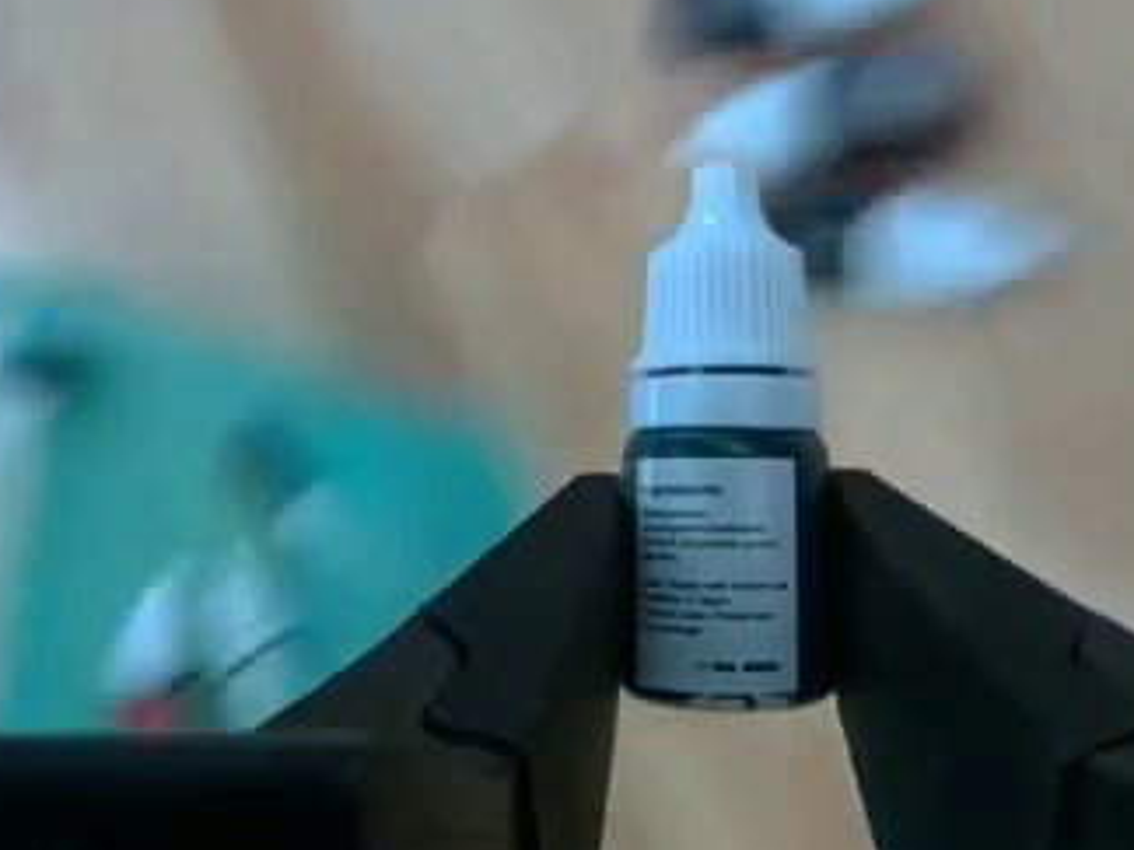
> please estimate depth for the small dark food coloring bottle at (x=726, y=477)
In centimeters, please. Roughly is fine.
10cm
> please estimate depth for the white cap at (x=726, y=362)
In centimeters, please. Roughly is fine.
10cm
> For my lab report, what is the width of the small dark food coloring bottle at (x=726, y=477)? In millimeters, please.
16mm
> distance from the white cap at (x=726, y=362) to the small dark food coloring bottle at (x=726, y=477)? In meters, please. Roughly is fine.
0.01m
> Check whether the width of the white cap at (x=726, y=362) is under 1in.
yes
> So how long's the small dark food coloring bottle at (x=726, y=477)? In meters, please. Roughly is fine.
0.05m
